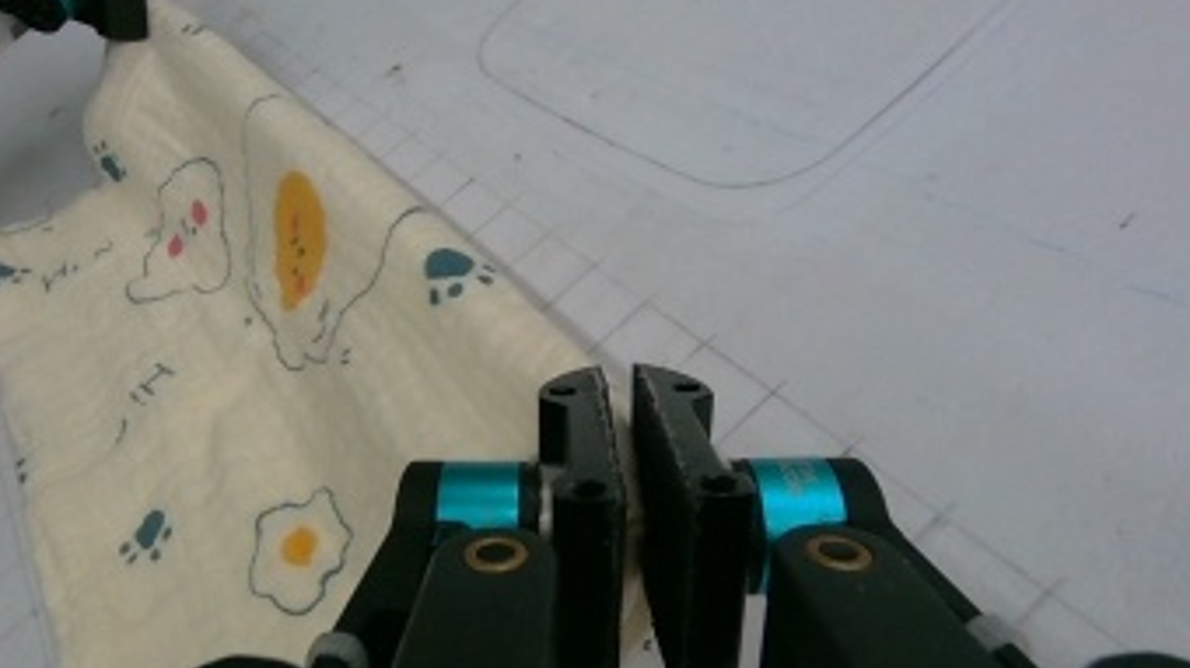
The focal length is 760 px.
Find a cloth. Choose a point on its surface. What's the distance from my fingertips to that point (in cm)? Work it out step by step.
Where the fingertips would meet: pixel (598, 449), depth ≈ 11.2 cm
Cloth: pixel (257, 337), depth ≈ 21.7 cm
Ahead = object depth - fingertip depth = 21.7 - 11.2 = 10.5 cm
Right of the fingertips ≈ -8.9 cm
Down from the fingertips ≈ -2.6 cm
Straight-line distance = sqrt(ahead^2 + right^2 + down^2) = sqrt(10.5^2 + (-8.9)^2 + (-2.6)^2) = 14.0 cm
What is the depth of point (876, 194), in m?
0.170
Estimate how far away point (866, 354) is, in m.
0.151
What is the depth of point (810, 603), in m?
0.063
